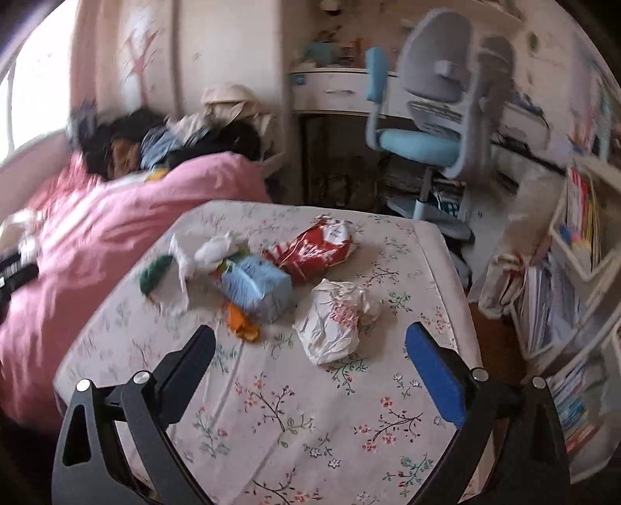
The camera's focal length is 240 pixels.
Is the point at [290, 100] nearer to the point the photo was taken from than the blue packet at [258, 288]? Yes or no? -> No
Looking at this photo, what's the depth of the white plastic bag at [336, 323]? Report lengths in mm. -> 222 millimetres
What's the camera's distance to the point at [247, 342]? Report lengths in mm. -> 234 millimetres
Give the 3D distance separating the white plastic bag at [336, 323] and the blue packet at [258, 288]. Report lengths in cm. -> 8.5 centimetres
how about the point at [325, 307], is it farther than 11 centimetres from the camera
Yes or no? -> Yes
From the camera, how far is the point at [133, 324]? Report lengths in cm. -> 23.8 centimetres
